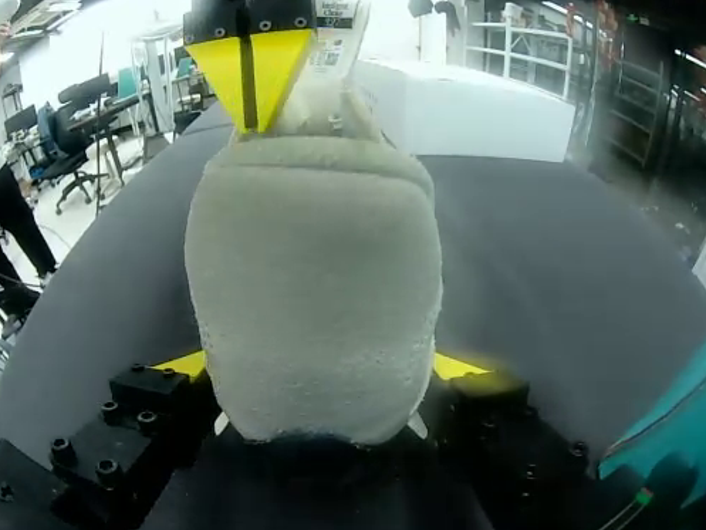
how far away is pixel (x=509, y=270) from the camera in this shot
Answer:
195 mm.
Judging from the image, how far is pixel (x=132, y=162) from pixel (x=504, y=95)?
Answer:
2093 mm.
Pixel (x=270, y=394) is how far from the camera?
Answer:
68 mm.
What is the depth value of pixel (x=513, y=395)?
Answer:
68 mm.
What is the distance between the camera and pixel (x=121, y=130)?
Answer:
3270 mm.
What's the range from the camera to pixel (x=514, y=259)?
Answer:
204 mm.
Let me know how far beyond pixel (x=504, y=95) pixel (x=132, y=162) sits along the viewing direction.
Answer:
1206 mm.
